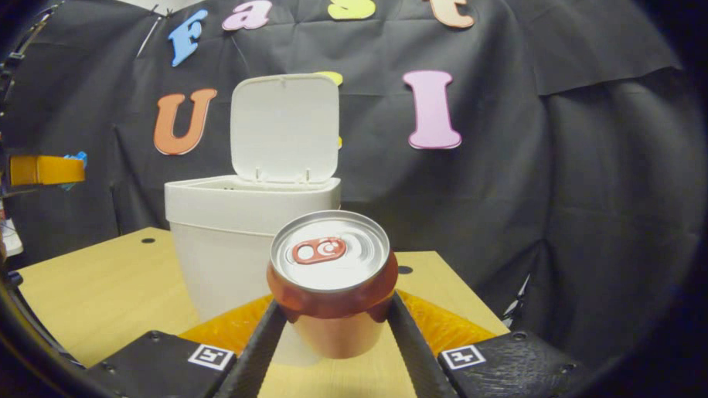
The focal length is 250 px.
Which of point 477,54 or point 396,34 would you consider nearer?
point 477,54

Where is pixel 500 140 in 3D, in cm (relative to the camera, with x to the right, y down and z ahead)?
(49.8, -21.6, 70.4)

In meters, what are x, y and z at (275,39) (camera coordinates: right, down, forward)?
(-0.295, -0.696, 0.728)

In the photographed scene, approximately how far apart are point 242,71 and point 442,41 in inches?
30.02

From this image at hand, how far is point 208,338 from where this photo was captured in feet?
0.243

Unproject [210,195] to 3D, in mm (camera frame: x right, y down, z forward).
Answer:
(-140, -3, 213)

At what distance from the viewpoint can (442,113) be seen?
2.290ft

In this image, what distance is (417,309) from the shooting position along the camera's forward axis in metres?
0.113

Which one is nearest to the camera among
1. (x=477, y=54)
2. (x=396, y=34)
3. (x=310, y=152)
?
(x=310, y=152)

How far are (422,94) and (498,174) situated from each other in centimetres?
39.0

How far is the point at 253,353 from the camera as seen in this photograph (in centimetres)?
7.2

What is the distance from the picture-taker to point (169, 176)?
782mm

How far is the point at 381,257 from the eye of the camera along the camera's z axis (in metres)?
0.105

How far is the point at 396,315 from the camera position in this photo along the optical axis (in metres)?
0.116

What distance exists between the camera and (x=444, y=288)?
1.749ft

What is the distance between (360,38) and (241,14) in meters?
0.592

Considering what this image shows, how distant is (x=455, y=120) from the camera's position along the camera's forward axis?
0.698 meters

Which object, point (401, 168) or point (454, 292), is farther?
point (401, 168)

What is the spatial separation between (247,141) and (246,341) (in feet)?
1.263

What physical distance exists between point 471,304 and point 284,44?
3.573 feet

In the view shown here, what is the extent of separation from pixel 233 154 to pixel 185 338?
0.387m

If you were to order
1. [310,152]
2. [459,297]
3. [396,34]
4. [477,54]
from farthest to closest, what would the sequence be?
[396,34] → [477,54] → [459,297] → [310,152]

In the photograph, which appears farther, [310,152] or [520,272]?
[520,272]
